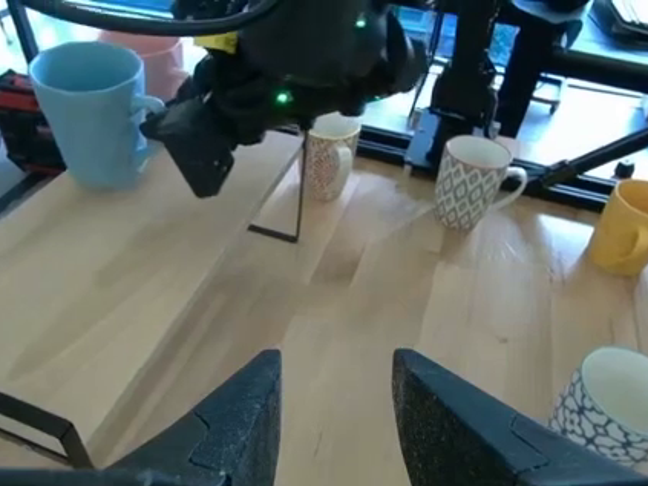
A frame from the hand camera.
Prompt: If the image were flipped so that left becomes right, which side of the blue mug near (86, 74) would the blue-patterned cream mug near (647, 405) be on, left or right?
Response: left

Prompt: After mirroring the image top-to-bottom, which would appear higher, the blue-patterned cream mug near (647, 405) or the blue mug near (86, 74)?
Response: the blue-patterned cream mug

